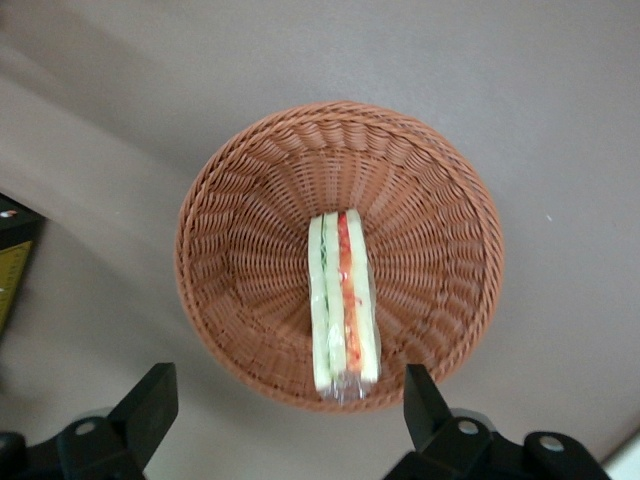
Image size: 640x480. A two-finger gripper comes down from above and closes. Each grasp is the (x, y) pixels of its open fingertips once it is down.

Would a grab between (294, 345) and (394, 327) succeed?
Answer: Yes

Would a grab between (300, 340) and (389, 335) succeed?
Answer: Yes

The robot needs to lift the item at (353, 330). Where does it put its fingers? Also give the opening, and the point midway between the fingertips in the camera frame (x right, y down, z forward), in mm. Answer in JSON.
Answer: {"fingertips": [[302, 331], [386, 332]], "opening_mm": 68, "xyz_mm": [18, 71, 316]}

